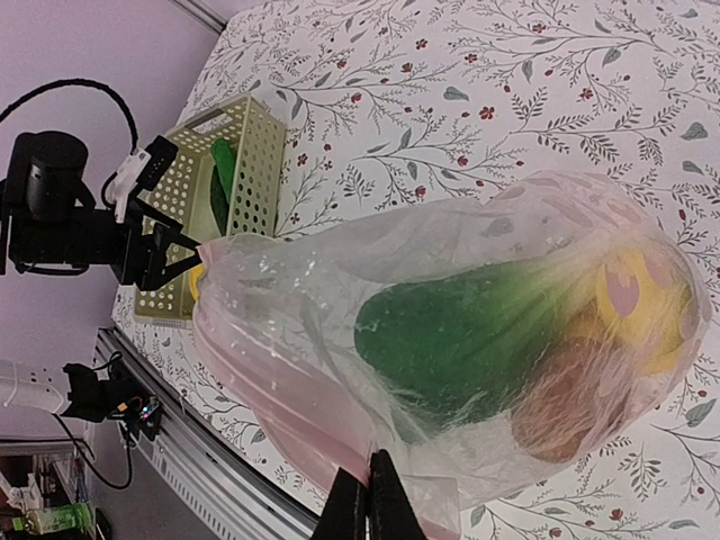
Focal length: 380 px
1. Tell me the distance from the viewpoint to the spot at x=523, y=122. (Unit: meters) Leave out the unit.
0.339
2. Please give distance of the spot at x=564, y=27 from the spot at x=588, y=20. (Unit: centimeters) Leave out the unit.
3.2
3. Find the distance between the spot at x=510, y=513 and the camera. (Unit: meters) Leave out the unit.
0.277
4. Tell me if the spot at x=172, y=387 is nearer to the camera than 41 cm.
No
